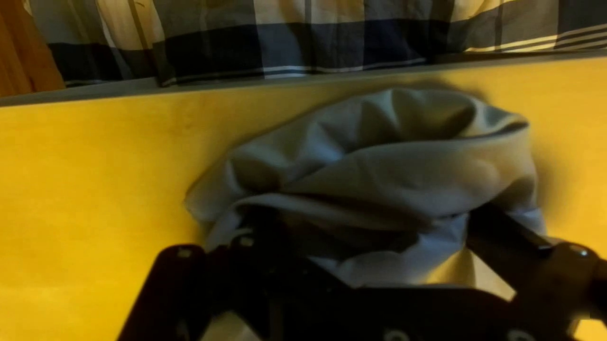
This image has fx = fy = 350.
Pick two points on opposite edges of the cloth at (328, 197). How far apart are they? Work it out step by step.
Physical size: about 14.0 cm
Opposite edges: (195, 217), (534, 167)
Size in the image = sqrt((534 - 195)^2 + (217 - 167)^2) = 343 px
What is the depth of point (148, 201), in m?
0.165
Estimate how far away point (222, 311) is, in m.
0.116
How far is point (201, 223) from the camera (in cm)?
16.5
